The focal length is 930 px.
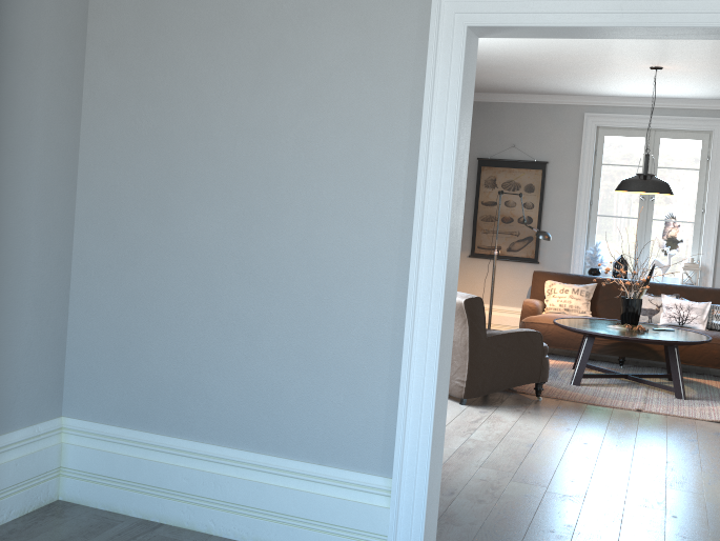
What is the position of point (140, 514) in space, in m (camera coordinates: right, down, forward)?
(-0.93, 1.03, 3.91)

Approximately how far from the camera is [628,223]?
33.7ft

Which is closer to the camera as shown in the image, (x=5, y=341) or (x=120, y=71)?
(x=5, y=341)

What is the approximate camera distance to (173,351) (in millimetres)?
3877

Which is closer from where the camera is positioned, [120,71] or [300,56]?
[300,56]

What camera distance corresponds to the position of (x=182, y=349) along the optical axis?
3863mm

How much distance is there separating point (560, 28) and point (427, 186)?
28.9 inches

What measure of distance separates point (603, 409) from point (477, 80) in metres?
3.95

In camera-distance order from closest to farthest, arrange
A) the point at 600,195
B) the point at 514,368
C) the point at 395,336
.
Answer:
the point at 395,336 → the point at 514,368 → the point at 600,195

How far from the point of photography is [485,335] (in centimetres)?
680

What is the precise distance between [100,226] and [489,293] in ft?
23.8

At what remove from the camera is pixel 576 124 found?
408 inches

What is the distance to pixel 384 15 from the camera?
3.53 m

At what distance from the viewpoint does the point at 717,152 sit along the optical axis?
9921 millimetres

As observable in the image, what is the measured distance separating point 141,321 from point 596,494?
8.29ft

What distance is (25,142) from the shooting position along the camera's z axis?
3.64m

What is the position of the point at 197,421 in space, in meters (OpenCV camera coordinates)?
(-0.68, 0.63, 3.86)

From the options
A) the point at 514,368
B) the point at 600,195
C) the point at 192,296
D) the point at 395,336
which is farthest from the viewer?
the point at 600,195

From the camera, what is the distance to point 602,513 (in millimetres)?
4598

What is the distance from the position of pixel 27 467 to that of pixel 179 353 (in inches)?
30.7

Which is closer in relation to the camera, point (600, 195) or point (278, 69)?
point (278, 69)

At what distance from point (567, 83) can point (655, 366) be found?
2948 mm

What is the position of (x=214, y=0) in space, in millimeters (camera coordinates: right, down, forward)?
(-592, -1101, 3748)
